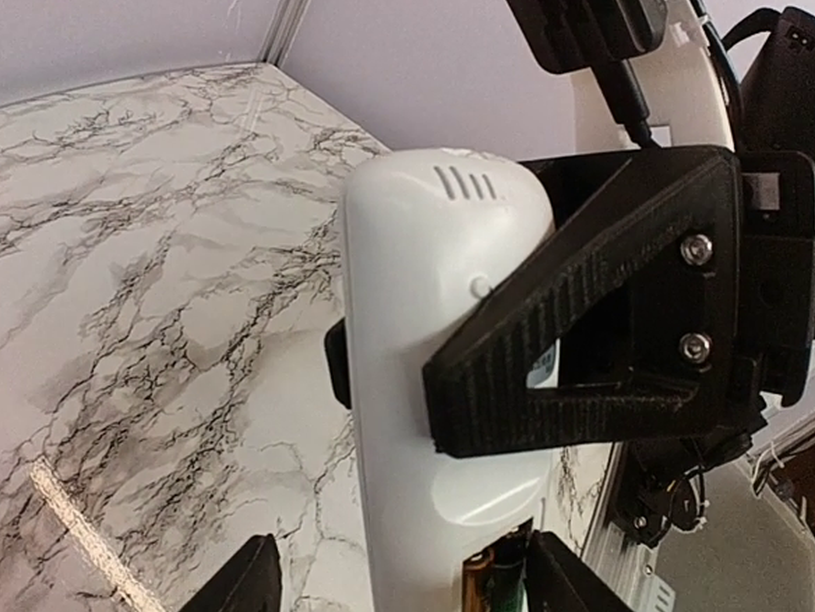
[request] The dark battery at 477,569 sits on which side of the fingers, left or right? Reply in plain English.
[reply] Hmm, right.
